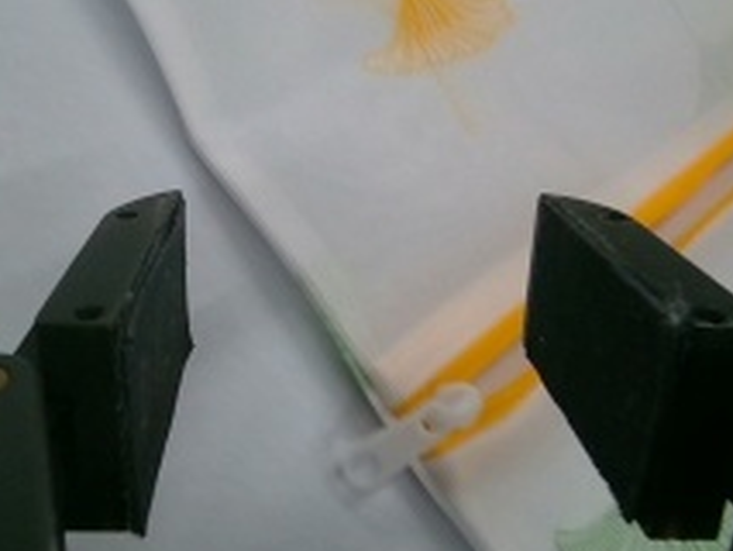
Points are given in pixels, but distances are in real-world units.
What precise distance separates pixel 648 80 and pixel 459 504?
0.432 feet

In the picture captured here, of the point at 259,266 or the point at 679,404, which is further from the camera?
the point at 259,266

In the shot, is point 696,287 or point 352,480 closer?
point 696,287

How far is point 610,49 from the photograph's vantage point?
21.2 cm

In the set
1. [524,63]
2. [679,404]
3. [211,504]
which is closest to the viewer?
[679,404]

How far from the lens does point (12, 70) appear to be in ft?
0.462

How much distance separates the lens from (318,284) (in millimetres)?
153

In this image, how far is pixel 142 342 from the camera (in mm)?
82

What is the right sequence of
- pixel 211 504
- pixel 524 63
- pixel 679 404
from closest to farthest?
pixel 679 404, pixel 211 504, pixel 524 63

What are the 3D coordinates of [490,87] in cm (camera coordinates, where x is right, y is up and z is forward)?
(3.1, 4.7, 19.0)

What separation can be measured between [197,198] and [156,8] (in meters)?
0.045

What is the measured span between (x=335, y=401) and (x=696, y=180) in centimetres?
12.1

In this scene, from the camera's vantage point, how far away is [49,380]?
73 millimetres

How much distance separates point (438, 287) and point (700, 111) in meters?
0.106

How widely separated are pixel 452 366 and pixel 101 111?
8.9cm

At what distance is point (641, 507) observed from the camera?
8.1cm

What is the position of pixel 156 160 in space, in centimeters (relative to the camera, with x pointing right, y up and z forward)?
(-4.3, 2.4, 14.9)

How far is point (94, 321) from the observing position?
0.072 m

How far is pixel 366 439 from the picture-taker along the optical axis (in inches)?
5.84

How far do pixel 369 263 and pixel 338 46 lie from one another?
0.179 feet

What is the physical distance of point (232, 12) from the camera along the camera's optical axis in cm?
16.6

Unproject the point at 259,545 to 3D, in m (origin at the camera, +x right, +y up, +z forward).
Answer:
(-0.020, -0.049, 0.136)

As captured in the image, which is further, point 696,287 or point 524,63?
point 524,63
